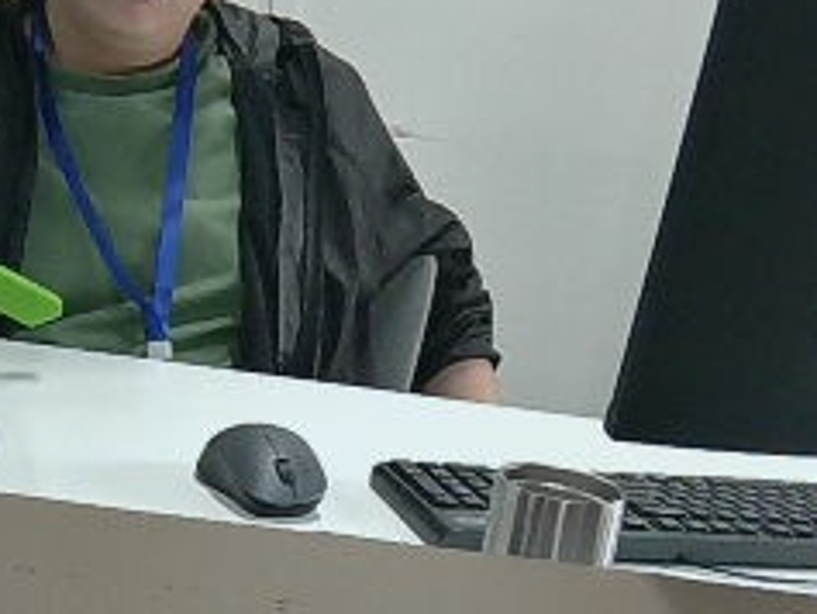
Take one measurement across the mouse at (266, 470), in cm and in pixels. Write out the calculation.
Real span ≈ 7.9 cm
Endpoints: (198, 470), (322, 470)
Apparent span = 322 - 198 = 124 px
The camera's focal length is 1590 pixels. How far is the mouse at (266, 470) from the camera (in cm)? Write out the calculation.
Distance = focal length * real span / apparent span = 1590 * 7.9 / 124 = 101.3 cm
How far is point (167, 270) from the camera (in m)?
1.356
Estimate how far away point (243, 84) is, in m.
1.411
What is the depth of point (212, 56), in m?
1.412
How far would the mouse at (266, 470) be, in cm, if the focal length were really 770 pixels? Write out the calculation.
Distance = focal length * real span / apparent span = 770 * 7.9 / 124 = 49.1 cm
